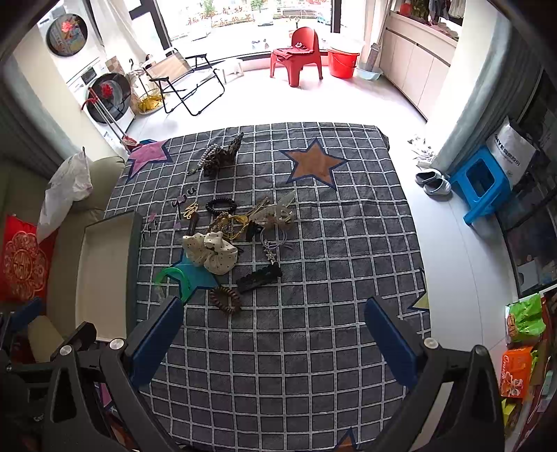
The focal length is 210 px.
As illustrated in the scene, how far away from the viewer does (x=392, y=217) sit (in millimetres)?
394

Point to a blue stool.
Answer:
(482, 184)

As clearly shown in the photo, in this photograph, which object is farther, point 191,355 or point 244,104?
point 244,104

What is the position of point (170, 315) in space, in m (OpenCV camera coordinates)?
(-0.050, 0.038, 0.092)

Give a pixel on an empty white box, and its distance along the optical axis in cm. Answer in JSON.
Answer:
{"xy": [104, 275], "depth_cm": 39.2}

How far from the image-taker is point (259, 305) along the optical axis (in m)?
0.351

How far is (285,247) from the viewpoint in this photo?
387 millimetres

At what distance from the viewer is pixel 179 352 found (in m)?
0.324

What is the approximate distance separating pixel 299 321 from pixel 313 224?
179mm

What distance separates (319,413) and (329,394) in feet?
0.134

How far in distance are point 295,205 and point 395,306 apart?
273 millimetres

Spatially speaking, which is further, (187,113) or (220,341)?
(187,113)

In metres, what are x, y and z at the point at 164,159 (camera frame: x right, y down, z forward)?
(-0.306, -0.223, 0.524)

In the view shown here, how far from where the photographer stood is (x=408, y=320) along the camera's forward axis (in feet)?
1.014

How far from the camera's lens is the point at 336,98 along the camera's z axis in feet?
4.832

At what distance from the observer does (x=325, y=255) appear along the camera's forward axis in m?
0.375

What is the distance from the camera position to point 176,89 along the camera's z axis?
1318 mm

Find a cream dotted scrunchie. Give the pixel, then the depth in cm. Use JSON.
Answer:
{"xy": [211, 252], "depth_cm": 37.3}

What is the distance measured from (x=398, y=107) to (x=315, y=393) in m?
2.111

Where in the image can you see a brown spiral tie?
[225, 299]

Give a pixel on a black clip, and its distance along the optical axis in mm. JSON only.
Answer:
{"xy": [259, 276], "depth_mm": 365}

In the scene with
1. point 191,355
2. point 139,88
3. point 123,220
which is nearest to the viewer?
point 191,355
